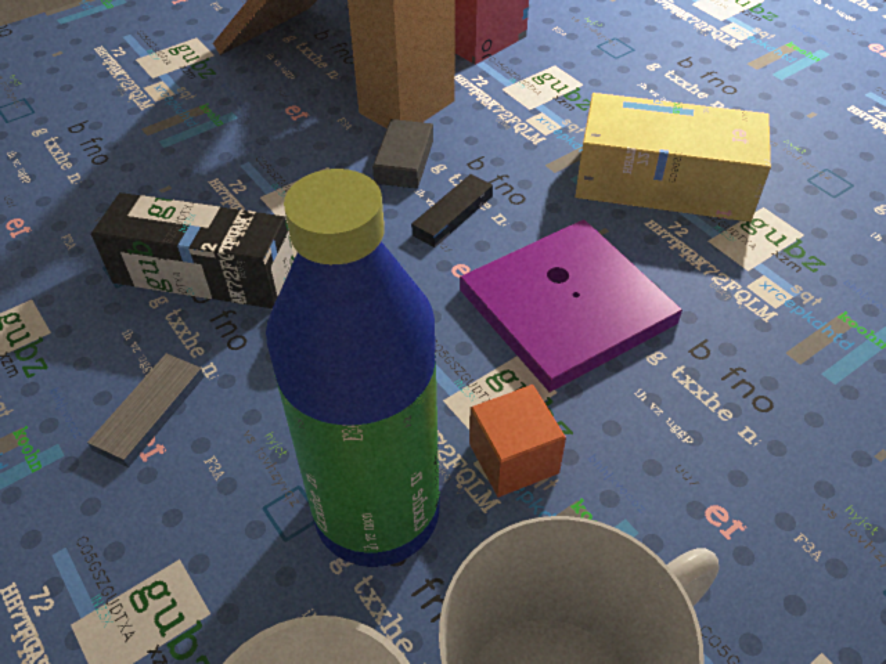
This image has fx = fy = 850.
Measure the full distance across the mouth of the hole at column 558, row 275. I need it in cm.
1.3
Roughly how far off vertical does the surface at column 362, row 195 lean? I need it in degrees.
90
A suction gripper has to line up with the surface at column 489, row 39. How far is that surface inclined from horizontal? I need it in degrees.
90
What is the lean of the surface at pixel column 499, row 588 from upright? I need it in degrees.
6
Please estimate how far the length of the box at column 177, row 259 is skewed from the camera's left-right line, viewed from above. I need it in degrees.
12
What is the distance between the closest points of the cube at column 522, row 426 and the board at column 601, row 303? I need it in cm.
2.2
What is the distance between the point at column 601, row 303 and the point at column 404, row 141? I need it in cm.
18.2
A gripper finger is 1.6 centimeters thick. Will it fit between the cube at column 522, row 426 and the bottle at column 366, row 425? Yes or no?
Yes
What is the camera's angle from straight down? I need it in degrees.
40
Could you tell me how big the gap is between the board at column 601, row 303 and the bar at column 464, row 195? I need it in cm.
3.8
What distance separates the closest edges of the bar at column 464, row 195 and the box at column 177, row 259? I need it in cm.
7.5
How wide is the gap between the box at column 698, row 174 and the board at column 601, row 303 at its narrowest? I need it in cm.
3.1
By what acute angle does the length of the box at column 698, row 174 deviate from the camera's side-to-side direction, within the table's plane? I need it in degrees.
13
